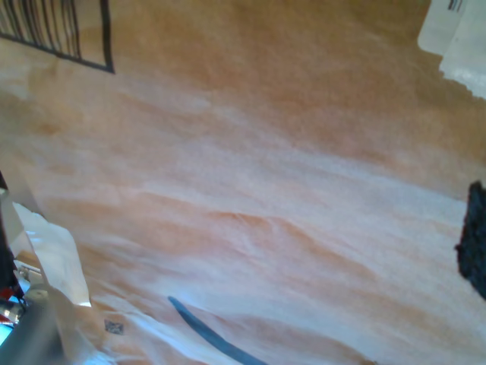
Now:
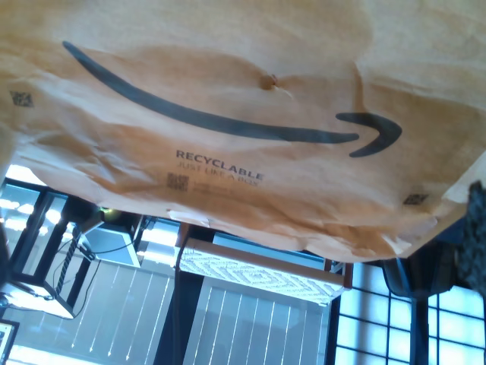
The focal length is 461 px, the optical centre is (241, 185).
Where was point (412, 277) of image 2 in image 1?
out of view
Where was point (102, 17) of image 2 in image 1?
[213, 289]
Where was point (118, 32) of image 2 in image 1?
[225, 301]
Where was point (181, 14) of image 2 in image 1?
[290, 303]
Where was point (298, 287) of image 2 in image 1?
out of view
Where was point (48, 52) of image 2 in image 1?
[152, 300]
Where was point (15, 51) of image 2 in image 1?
[122, 294]
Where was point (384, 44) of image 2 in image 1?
out of view
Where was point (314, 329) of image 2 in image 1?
out of view
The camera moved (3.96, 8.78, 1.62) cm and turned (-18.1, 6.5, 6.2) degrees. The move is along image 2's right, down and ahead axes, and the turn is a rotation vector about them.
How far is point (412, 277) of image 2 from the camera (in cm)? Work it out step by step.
In image 1: out of view, so can't triangulate
Estimated depth ≈ 193.4 cm
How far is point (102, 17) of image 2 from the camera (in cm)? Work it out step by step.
In image 1: (213, 289)
Lens distortion: small
Without the rotation = (213, 289) rotated by (18.1, -6.5, -6.2) degrees = (164, 147)
Shift in y = 147 − 17 = 130 px
Pixels from centre = 147 − 185 = -38 px
Depth = (focal length × move down − pixels from centre × move ahead) / shift = (461 × 8.78 − (-38) × 1.62) / 130 = (4047.58 − (-61.56)) / 130 = 4109.14 / 130 = 31.6 cm
